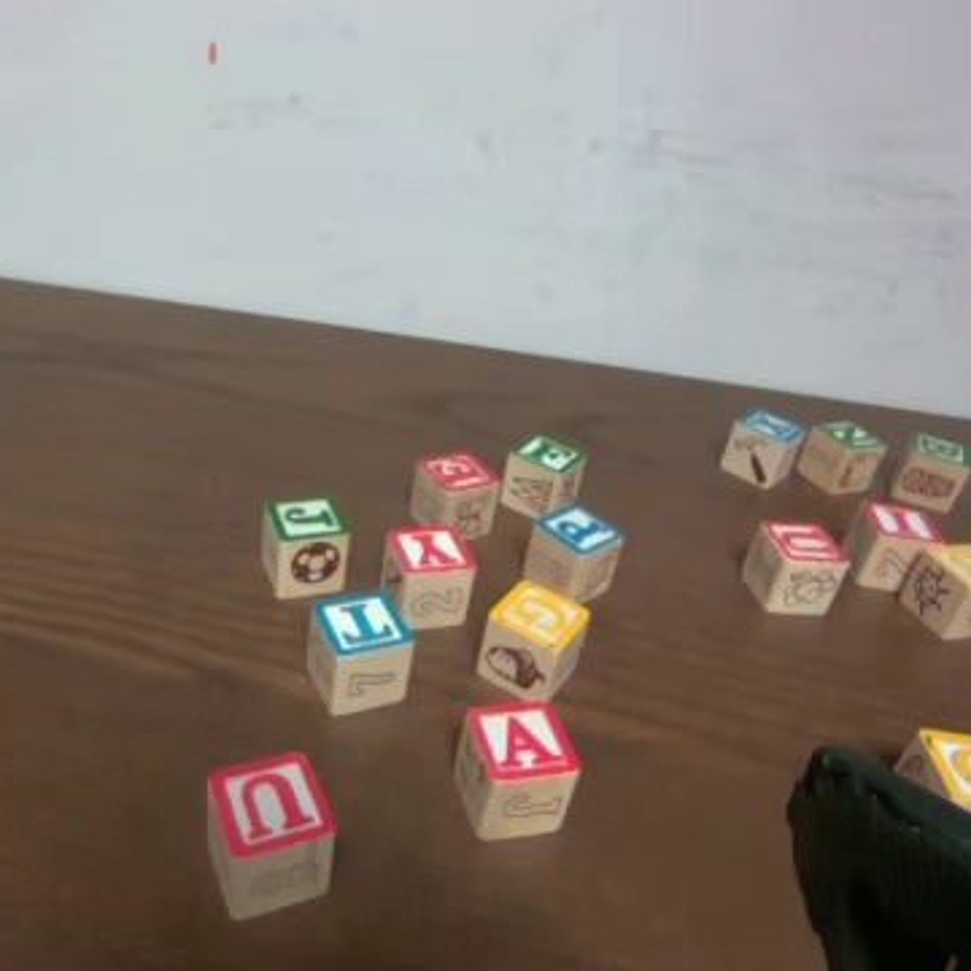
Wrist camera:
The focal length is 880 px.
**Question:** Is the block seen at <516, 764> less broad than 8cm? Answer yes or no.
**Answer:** Yes.

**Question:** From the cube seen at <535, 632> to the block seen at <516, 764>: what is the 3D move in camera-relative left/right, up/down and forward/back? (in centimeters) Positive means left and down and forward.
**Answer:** [1.6, 3.2, -5.1]

